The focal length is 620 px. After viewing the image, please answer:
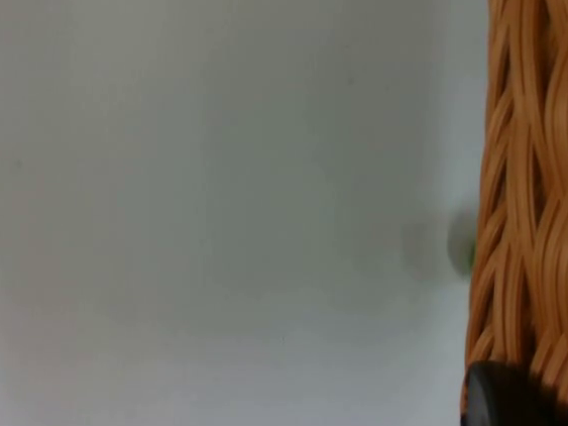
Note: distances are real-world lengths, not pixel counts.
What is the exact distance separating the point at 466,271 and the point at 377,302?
0.198ft

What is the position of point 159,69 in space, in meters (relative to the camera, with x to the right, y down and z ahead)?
(-0.050, -0.058, 0.252)

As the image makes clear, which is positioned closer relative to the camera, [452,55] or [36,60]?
[36,60]

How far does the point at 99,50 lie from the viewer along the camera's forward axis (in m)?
0.241

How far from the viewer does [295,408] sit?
0.301 metres

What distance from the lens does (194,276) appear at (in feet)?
0.883

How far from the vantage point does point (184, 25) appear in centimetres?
25.5

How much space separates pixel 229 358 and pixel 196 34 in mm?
142

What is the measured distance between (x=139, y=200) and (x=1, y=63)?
0.230ft

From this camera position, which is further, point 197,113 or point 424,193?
point 424,193

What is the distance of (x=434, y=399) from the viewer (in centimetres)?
34.1

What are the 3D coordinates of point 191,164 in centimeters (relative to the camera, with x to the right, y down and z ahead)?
(-3.9, -2.1, 26.2)

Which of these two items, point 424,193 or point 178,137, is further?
point 424,193

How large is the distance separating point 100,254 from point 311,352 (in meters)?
0.114

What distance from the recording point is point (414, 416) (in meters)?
0.336

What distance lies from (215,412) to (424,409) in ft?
0.407

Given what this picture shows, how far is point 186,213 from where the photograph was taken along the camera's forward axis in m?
0.264

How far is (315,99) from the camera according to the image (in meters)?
0.289

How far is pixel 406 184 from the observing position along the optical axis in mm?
317

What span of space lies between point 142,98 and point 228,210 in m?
0.059

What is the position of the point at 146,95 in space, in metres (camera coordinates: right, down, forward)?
(-0.055, -0.047, 0.251)
